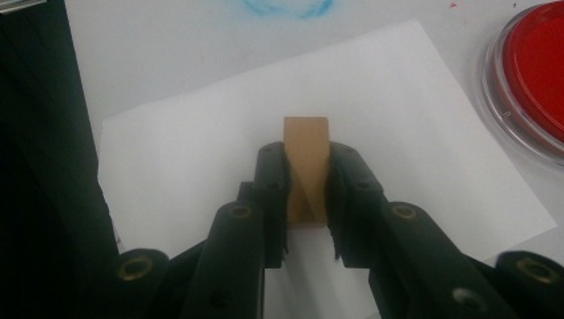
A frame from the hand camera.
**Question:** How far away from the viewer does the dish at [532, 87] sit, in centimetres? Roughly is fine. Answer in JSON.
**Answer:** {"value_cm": 12}

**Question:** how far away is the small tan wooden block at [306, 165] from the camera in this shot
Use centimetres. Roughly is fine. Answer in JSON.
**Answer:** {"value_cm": 9}

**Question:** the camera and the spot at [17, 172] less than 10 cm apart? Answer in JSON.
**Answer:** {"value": false}

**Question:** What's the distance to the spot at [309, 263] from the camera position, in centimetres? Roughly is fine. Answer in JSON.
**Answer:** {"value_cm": 11}

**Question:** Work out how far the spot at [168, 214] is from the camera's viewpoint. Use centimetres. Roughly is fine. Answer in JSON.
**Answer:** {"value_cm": 11}

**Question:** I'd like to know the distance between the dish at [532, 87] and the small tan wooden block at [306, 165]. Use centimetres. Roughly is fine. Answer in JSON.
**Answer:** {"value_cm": 10}

